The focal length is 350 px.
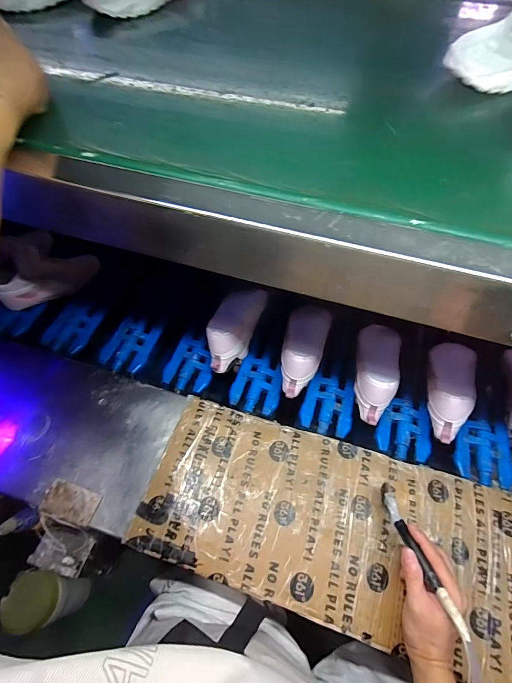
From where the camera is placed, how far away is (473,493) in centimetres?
54.0

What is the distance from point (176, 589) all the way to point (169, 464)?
200mm

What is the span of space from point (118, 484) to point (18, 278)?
1.506 ft

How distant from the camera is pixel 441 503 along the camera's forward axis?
530 millimetres

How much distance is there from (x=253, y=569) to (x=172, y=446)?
8.61 inches

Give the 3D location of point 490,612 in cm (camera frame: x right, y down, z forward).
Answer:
(31.2, 36.1, 46.1)

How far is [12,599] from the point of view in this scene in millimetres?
501

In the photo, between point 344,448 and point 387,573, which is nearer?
point 387,573

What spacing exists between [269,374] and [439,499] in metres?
0.349

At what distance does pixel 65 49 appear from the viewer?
493mm

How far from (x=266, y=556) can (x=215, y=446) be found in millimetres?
176

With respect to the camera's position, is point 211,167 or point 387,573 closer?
point 211,167

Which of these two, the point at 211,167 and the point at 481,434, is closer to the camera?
the point at 211,167

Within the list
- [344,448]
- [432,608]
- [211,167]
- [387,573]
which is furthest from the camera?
[344,448]

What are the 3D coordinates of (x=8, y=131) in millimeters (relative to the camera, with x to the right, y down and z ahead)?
(-233, -198, 326)

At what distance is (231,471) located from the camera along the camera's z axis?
1.814 feet

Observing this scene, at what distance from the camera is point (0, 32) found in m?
0.383

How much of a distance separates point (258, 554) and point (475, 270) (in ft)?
1.500

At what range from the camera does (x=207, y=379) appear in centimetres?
69.5

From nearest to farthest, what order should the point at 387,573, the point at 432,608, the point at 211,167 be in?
1. the point at 211,167
2. the point at 432,608
3. the point at 387,573

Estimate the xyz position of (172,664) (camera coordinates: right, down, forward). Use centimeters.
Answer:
(-5.0, 19.2, 20.6)

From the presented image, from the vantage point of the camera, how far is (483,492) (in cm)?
54.0

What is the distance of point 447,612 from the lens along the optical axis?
40.0cm
